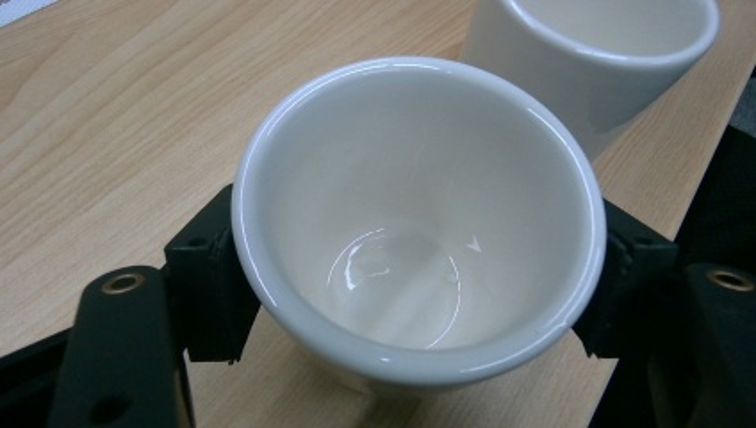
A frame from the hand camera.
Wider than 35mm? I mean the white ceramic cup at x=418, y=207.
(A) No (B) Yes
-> (B) Yes
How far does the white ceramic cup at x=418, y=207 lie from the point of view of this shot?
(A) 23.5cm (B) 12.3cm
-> (B) 12.3cm
